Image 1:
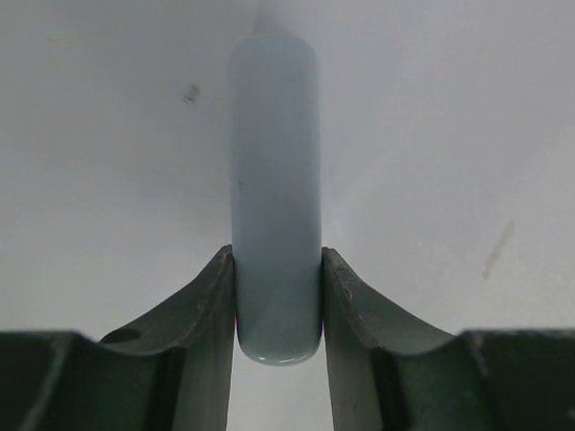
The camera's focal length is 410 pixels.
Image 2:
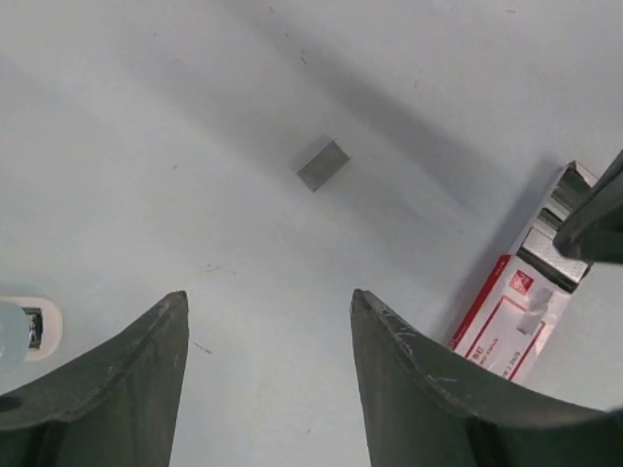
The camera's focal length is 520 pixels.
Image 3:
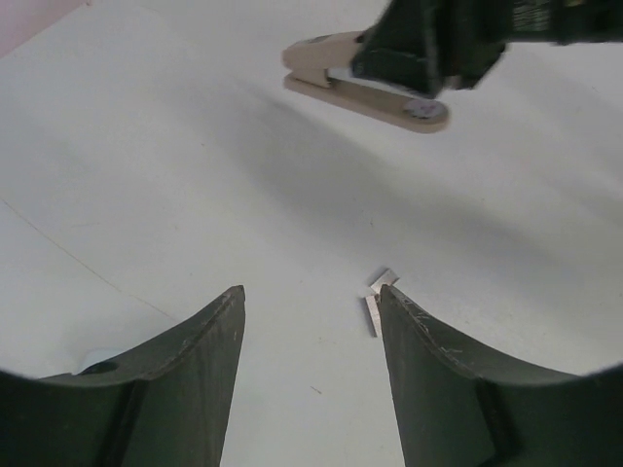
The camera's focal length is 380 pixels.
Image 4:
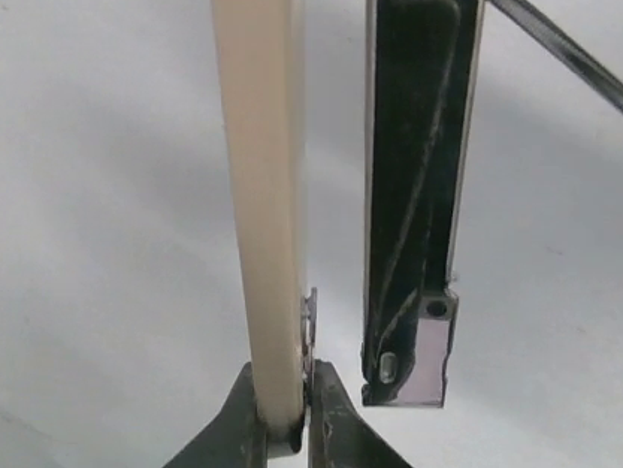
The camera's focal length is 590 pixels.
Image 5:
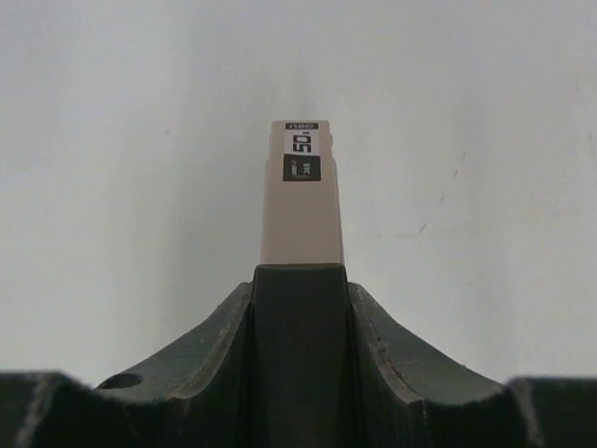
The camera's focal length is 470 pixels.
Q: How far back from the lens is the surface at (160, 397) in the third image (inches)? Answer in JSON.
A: {"value_in": 2.8}
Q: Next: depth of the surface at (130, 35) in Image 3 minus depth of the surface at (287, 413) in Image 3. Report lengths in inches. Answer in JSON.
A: {"value_in": 4.5}
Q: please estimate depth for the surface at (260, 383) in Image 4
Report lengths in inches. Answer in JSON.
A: {"value_in": 3.6}
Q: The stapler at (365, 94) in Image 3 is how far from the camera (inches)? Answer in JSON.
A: {"value_in": 11.6}
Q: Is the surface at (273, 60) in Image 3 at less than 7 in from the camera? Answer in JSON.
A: {"value": false}
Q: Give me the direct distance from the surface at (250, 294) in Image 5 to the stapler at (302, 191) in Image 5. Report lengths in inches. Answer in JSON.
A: {"value_in": 1.9}
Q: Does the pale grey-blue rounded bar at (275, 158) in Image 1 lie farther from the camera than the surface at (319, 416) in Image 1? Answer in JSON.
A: {"value": false}
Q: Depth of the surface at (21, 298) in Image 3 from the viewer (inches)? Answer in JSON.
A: {"value_in": 12.3}
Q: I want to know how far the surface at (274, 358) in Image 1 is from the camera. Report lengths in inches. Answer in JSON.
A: {"value_in": 5.3}
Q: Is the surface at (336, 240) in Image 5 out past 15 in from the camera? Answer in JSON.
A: {"value": false}
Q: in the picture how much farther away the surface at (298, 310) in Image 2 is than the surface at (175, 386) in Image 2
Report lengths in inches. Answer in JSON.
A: {"value_in": 5.2}
